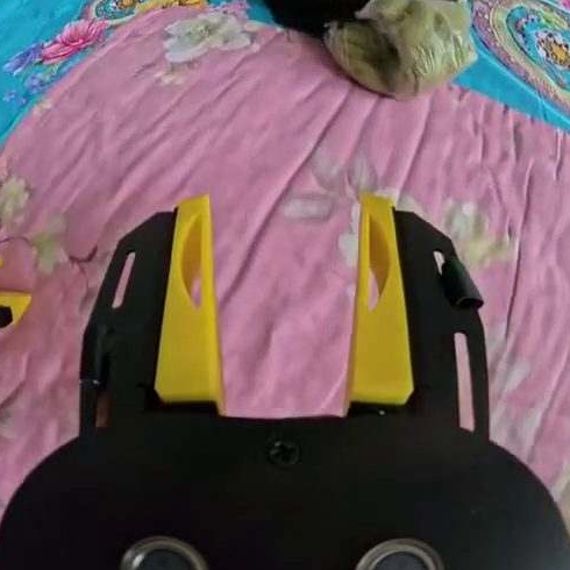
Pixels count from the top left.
Q: camera to the spot at pixel [88, 126] distance pls
A: 30.1 cm
Q: camera to the spot at pixel [455, 65] distance pls
A: 24.9 cm
Q: camera to the spot at pixel [547, 154] distance pls
A: 27.9 cm
Q: camera to the spot at pixel [285, 406] distance pls
A: 24.4 cm
Q: camera to the spot at pixel [275, 227] distance pls
A: 27.2 cm
Q: camera to the spot at pixel [325, 354] distance pls
A: 25.1 cm
Q: What's the depth to the spot at pixel [520, 108]?
A: 29.2 cm
Q: Tell me the distance between the spot at pixel [275, 227] and the spot at pixel [88, 126].
A: 25.2 cm
